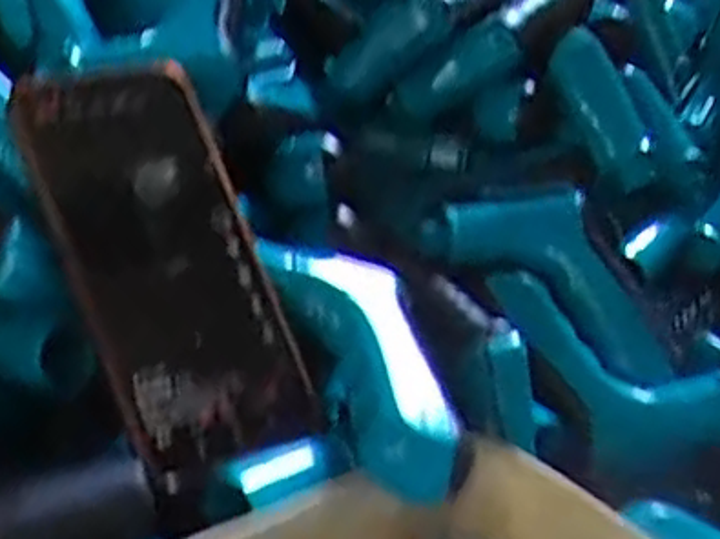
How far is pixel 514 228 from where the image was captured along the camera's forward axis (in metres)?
0.50

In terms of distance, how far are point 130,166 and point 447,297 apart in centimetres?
16.0

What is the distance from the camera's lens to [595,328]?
0.49m

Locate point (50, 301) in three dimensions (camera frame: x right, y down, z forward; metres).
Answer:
(-0.114, 0.012, 0.375)

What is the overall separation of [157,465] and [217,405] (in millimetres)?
34

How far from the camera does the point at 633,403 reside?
47.4 centimetres

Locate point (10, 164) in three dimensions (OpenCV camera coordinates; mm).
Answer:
(-132, -40, 385)

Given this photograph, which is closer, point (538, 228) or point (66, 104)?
point (66, 104)

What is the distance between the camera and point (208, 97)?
18.59 inches

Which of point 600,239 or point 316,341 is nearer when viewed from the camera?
point 316,341

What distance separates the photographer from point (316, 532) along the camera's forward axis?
14.88 inches

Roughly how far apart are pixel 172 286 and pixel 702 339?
278mm

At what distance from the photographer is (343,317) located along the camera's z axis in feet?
1.39

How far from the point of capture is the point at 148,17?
48.3 cm

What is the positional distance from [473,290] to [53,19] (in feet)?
0.74

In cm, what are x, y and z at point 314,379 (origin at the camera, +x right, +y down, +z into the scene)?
(-1.8, 4.4, 41.3)

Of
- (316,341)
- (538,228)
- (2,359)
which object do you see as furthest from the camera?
(538,228)

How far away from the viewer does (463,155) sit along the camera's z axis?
1.868ft

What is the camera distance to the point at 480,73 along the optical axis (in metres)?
0.54

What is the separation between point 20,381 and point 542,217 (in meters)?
0.25

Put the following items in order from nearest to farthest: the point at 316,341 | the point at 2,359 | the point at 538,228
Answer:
1. the point at 2,359
2. the point at 316,341
3. the point at 538,228

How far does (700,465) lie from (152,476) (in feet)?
0.82

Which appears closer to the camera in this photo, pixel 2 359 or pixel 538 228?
pixel 2 359
